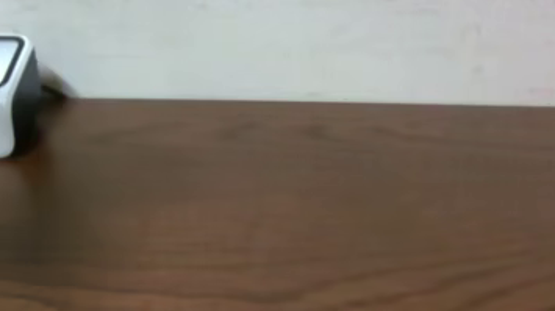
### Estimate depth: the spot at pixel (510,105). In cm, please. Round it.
63 centimeters

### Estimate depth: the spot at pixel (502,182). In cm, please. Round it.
47 centimeters

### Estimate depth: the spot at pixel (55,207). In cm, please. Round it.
40 centimeters

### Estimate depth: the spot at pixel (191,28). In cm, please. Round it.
57 centimeters

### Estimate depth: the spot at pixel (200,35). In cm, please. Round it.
57 centimeters

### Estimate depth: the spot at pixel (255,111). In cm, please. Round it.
58 centimeters

